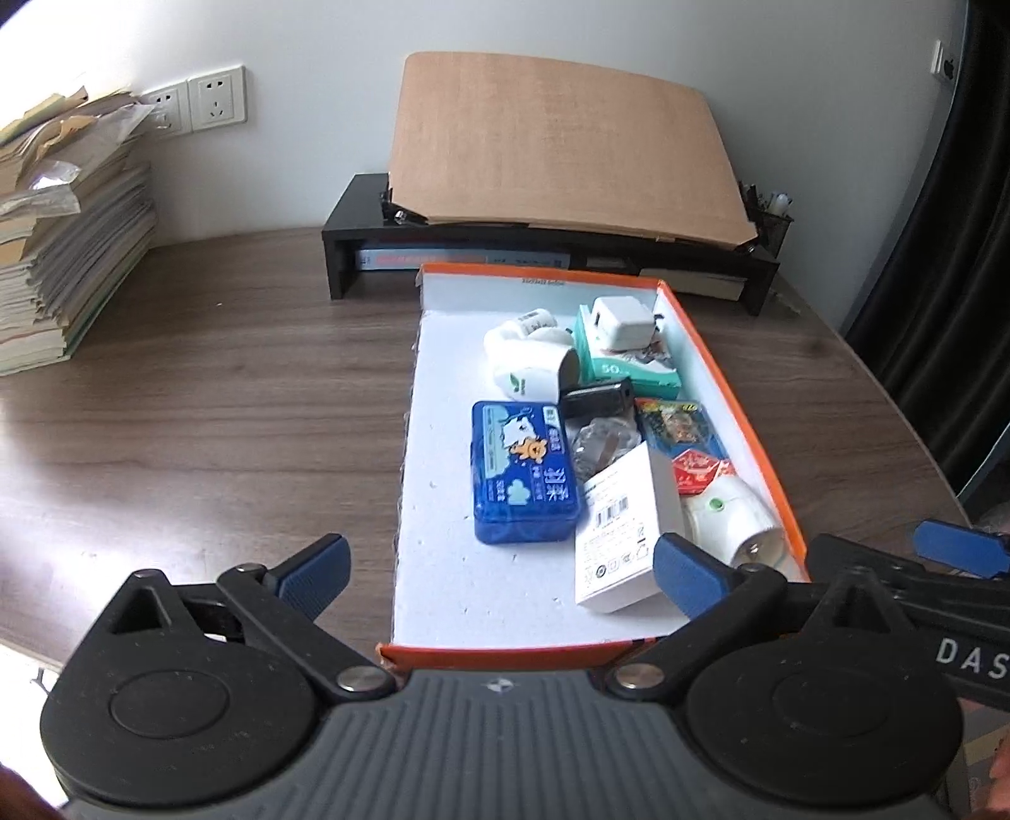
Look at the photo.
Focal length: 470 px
> One person says the white square charger seen at column 622, row 322 is left of the black shelf riser seen at column 354, row 233 in the camera view; another says right. Which word did the mistaken person use: left or right?
Left.
> In pixel coordinates, is x of the black shelf riser seen at column 354, row 233 minus x of the white square charger seen at column 622, row 322 positive or negative?
Negative.
> In top-left-origin pixel coordinates, is the y of the black shelf riser seen at column 354, row 233 minus the y of the small black block seen at column 597, row 397 negative or positive?
Negative.
